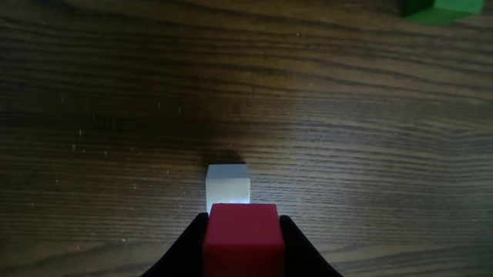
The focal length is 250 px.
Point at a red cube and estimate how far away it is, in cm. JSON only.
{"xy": [243, 247], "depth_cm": 7.7}
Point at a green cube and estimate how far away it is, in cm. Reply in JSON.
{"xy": [427, 11], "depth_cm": 13.8}
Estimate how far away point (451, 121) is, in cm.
17.2
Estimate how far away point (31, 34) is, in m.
0.146
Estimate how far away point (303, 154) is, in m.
0.170
